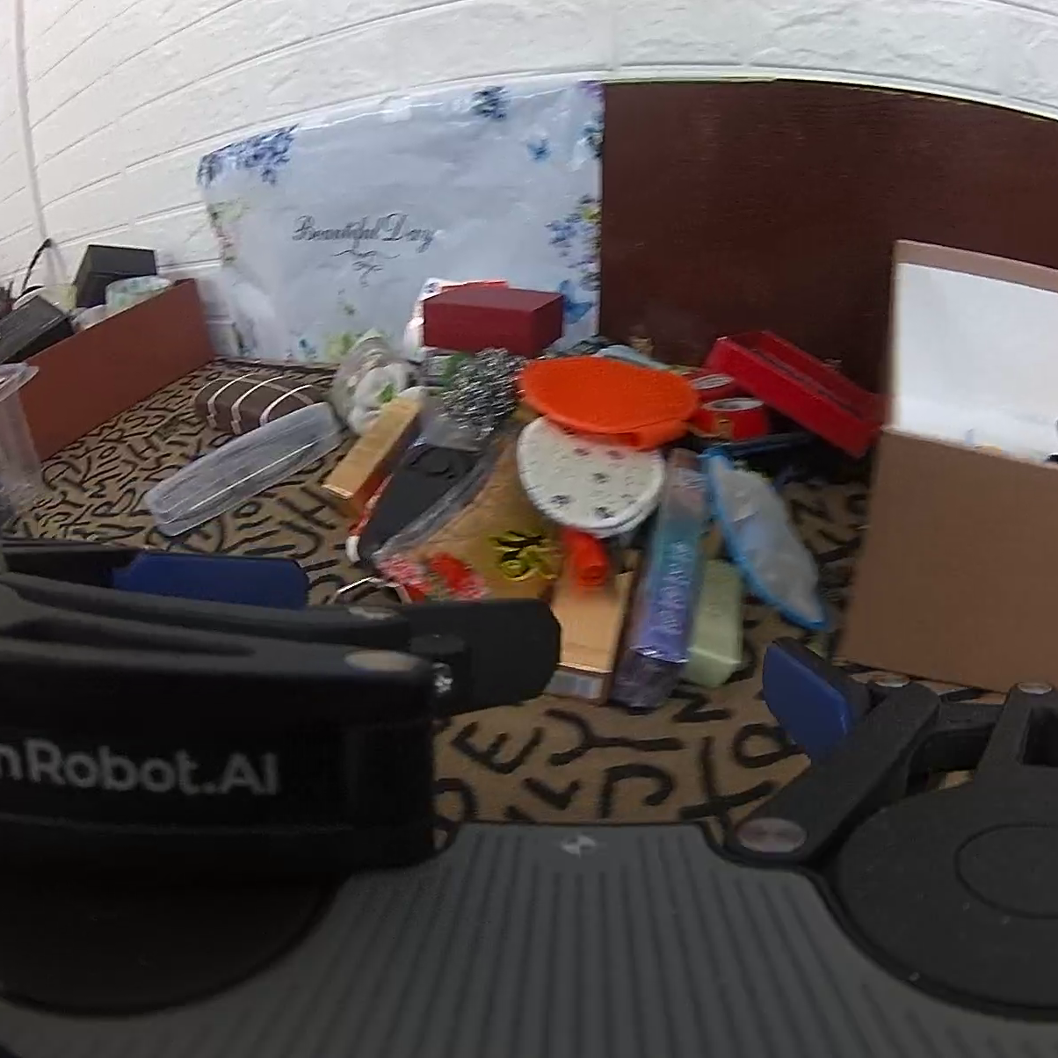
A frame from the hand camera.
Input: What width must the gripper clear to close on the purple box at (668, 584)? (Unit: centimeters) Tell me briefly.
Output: Around 2.6 centimetres, I'd say.
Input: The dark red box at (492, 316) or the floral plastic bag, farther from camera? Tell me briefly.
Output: That's the floral plastic bag.
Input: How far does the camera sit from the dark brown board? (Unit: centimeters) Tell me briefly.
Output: Close to 38.2 centimetres.
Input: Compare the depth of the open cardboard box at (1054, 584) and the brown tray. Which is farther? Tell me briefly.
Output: That's the brown tray.
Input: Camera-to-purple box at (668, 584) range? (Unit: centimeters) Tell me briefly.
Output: Around 27.5 centimetres.
